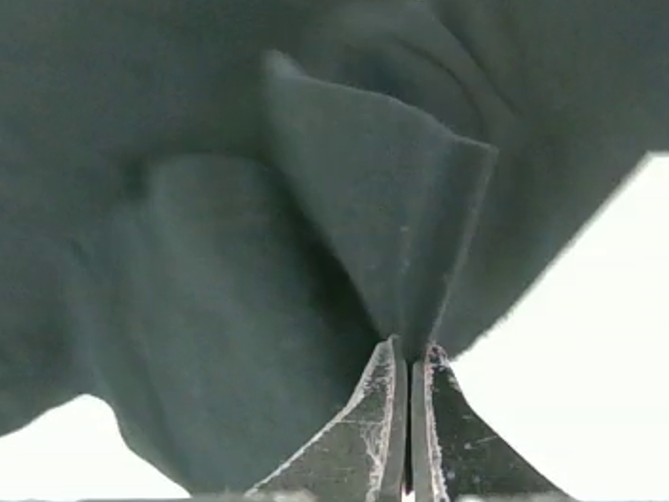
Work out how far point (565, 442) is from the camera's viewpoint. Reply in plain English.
Its depth is about 289 mm.

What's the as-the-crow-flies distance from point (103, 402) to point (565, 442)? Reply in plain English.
Estimated: 180 mm.

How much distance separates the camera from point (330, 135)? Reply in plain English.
About 228 mm.

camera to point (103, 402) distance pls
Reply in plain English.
About 287 mm.

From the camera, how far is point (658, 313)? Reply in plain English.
It's about 280 mm away.

